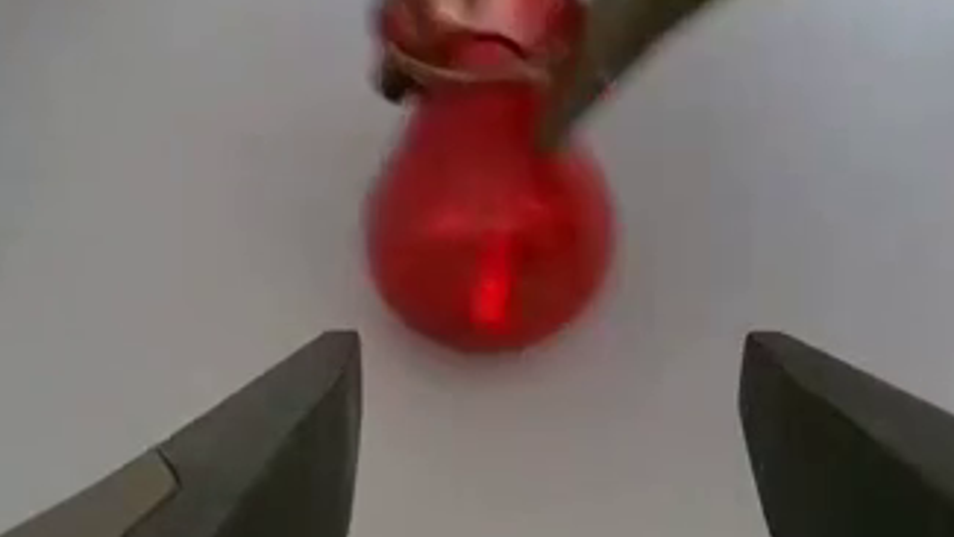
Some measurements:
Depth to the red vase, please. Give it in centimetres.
Approximately 20.5 centimeters.
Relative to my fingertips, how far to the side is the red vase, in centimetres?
Left by 0.4 centimeters.
